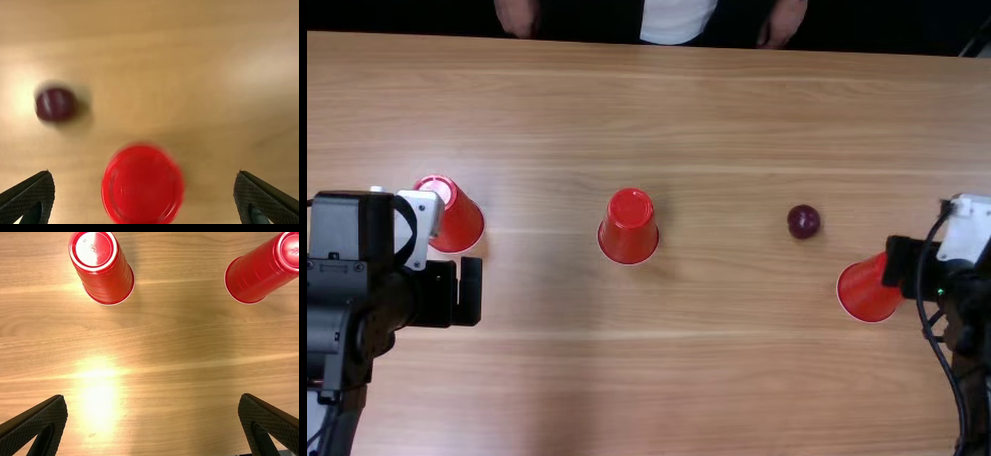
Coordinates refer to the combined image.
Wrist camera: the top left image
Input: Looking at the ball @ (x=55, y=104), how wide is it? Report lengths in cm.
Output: 5 cm
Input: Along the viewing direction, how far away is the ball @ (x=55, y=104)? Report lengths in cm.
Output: 25 cm
